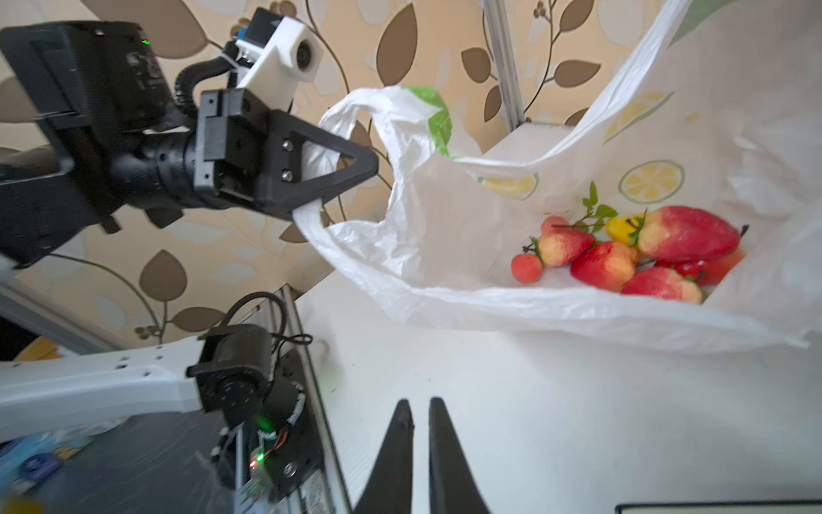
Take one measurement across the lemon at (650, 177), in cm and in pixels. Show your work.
Actual size ~ 4.6 cm
Edges: (646, 163), (657, 202)
Size in pixels = sqrt((657 - 646)**2 + (202 - 163)**2) = 41 px
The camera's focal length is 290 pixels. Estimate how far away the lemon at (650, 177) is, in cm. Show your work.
Depth = focal length * actual size / size in pixels = 290 * 4.6 / 41 = 32.5 cm
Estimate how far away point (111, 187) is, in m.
0.211
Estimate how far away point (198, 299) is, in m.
0.594
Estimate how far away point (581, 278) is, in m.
0.365
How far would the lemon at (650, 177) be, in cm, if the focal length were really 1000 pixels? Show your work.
Depth = focal length * actual size / size in pixels = 1000 * 4.6 / 41 = 112.2 cm
